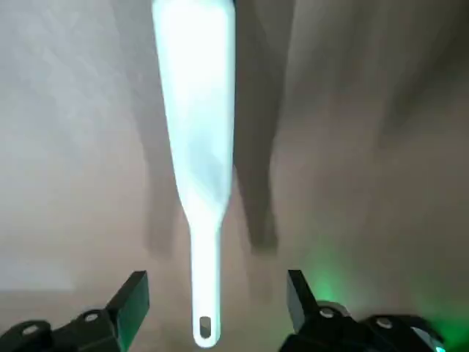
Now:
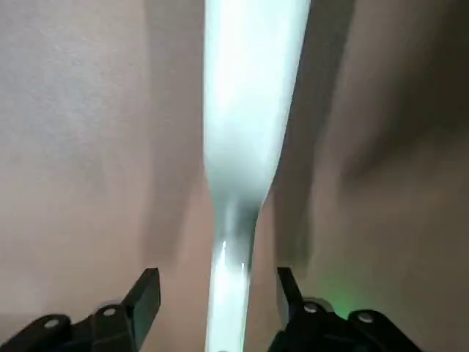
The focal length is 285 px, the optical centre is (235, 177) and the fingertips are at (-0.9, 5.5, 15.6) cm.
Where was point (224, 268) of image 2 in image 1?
[198, 269]
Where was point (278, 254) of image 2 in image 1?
[252, 240]
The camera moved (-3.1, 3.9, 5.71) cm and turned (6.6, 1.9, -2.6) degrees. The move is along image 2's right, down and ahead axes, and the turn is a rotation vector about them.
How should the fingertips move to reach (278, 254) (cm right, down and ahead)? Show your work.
Match in image 1: (252, 240)
Lens distortion: small
Without the rotation = (252, 240) rotated by (-6.6, -1.9, 2.6) degrees = (239, 276)
Shift in x = 239 - 278 = -39 px
Pixels from centre = 239 - 235 = 4 px
Depth = (focal length · move right - pixels from centre · move ahead) / shift = (285 · (-3.1) - 4 · 5.71) / (-39) = (-883.5 - 22.84) / (-39) = -906.34 / (-39) = 23.2 cm
Right of the camera = (x - centre x) · depth / focal length = (278 - 235) · 23.2 / 285 = 3.5 cm
Down from the camera = (y - centre y) · depth / focal length = (254 - 177) · 23.2 / 285 = 6.3 cm
Offset = (right, down, depth) - fingertips = (3.5, 6.3, 23.2) - (-0.9, 5.5, 15.6) = (4.4, 0.8, 7.6) cm
Between the fingers? no
